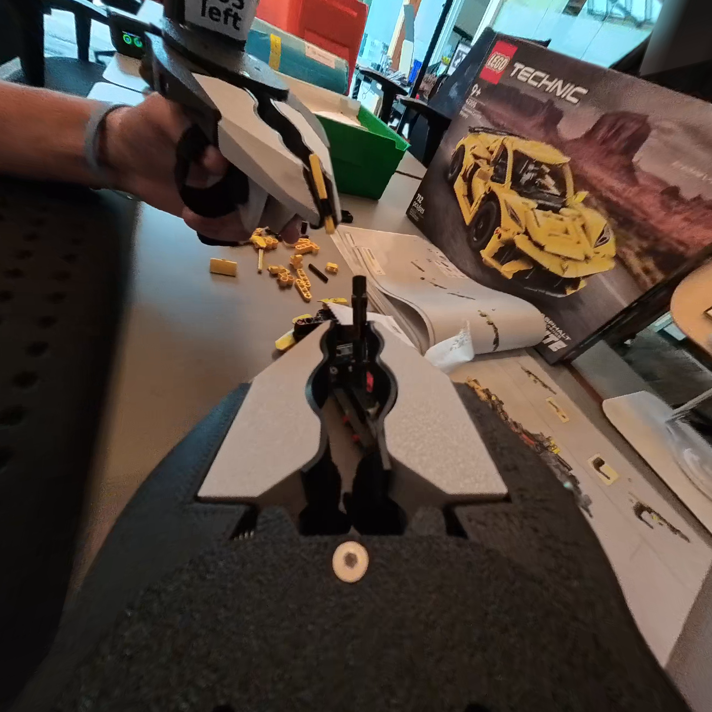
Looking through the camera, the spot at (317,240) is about 403 mm away.
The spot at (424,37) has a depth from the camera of 3931 mm.
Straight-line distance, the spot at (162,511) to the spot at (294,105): 237 mm.
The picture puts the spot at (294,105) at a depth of 195 mm.
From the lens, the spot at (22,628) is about 107 mm away.
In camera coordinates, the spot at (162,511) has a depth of 60 mm.
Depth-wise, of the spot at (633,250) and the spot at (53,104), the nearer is the spot at (53,104).
